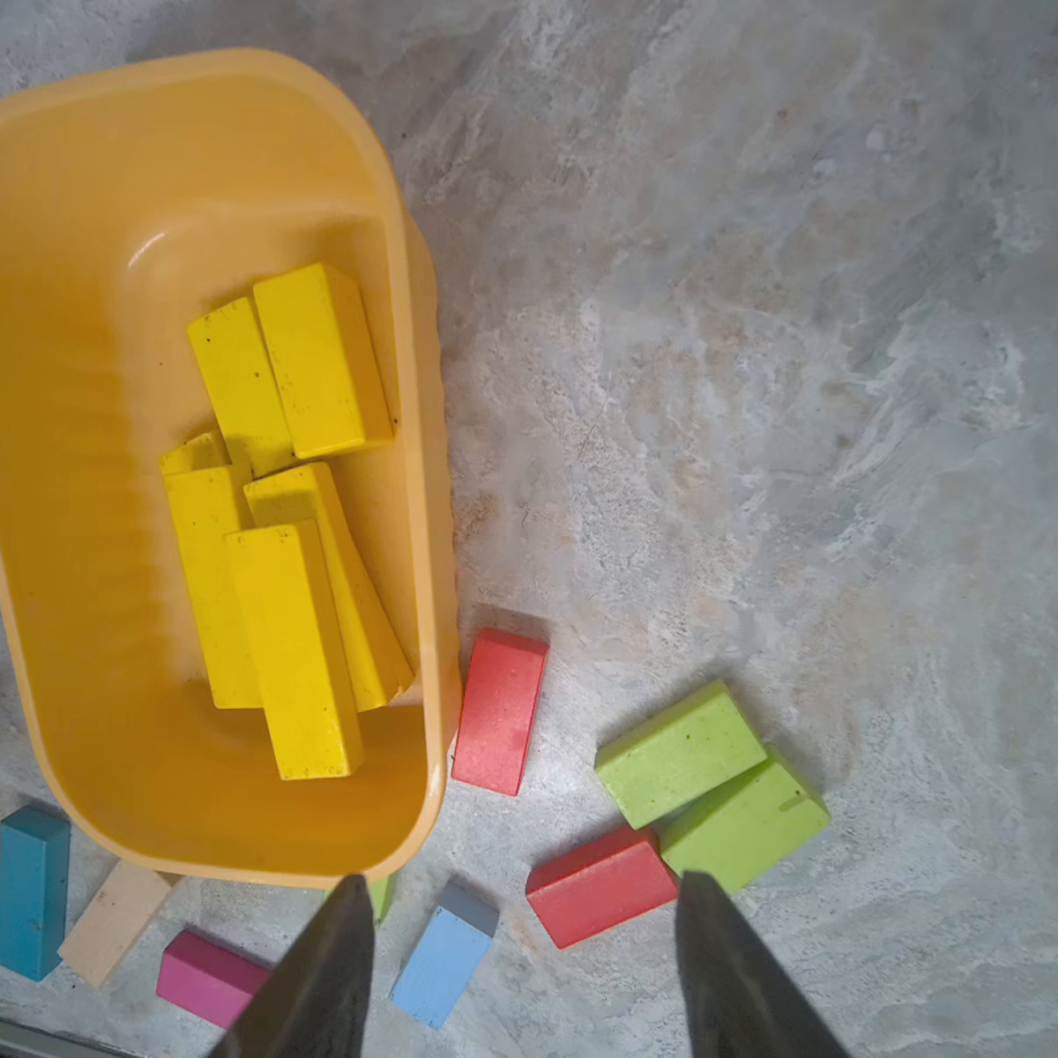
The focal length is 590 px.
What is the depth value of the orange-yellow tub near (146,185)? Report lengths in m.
0.215
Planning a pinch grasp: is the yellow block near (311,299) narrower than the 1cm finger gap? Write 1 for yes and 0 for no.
0
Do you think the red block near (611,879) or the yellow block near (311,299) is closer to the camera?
yellow block
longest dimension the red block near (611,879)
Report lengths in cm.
5.9
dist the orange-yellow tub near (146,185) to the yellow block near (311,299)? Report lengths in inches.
3.0
